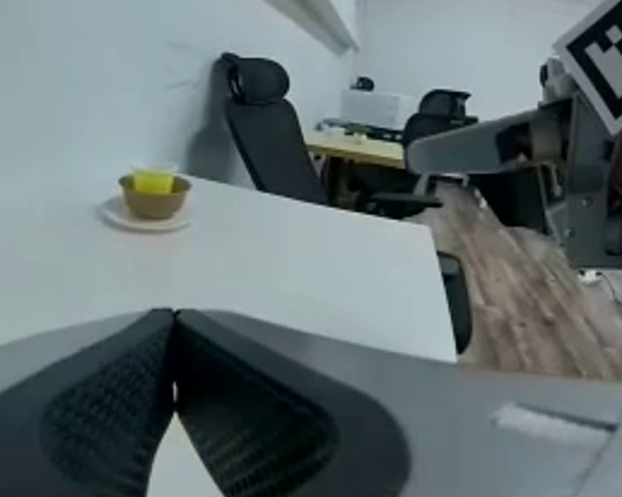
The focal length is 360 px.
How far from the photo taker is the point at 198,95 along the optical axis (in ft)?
3.035

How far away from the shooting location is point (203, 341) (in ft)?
0.321

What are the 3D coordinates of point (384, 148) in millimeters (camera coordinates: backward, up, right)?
(-1788, 462, 368)

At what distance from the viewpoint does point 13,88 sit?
1.202ft

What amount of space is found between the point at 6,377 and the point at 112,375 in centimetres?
2.4

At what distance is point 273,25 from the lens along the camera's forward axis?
1407 mm

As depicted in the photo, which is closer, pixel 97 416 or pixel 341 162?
pixel 97 416

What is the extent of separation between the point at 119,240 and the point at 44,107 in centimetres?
26.4

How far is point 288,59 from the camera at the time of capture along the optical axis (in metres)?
1.706

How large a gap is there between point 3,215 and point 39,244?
114 mm

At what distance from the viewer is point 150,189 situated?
1.644ft

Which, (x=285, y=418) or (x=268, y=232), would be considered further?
(x=268, y=232)

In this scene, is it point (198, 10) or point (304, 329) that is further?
point (198, 10)

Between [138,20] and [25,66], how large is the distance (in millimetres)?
311

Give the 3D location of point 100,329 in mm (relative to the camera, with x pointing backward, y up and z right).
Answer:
(-90, -25, -54)

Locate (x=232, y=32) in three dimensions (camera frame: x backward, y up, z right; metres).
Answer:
(-1.028, 0.693, -0.218)

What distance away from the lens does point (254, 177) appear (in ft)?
3.142

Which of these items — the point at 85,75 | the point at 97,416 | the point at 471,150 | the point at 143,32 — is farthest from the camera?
the point at 143,32

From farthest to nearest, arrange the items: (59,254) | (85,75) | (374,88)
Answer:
(374,88) > (85,75) > (59,254)

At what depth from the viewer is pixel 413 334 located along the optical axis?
1.324ft

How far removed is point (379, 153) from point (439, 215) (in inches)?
68.35

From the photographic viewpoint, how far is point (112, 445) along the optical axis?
0.266ft

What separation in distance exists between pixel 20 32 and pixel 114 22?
22.6cm
